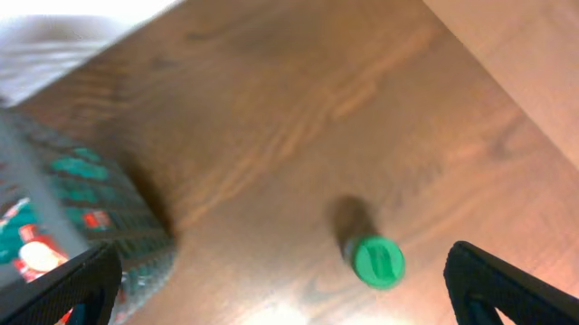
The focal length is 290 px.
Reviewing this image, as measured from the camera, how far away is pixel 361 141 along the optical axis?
0.497 m

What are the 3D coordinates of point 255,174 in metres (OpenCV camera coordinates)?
(-0.052, 0.023, 0.488)

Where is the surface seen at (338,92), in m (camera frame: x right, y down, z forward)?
(0.090, -0.120, 0.511)

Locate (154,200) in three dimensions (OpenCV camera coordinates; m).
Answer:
(-0.219, 0.066, 0.482)

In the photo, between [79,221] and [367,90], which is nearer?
[79,221]

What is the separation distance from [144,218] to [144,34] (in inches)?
13.43

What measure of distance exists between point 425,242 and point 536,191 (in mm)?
207

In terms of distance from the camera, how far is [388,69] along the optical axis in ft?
1.701

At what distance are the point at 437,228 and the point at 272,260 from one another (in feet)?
0.888

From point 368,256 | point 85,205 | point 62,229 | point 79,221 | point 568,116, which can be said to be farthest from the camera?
point 568,116

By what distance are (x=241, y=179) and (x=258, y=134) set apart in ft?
0.263

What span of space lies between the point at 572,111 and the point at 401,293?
37.7 centimetres

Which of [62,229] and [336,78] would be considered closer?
[62,229]

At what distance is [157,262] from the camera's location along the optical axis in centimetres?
35.8

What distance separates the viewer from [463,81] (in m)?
0.514

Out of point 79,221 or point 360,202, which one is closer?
point 79,221

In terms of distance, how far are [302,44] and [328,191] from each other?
267 millimetres

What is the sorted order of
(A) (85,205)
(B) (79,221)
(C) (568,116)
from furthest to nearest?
(C) (568,116) > (A) (85,205) > (B) (79,221)

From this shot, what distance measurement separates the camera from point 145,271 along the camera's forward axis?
31.3 cm

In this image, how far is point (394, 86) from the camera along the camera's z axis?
1.684ft

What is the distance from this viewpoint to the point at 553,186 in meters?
0.483

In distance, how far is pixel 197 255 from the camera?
0.468 m

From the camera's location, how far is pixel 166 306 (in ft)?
1.494
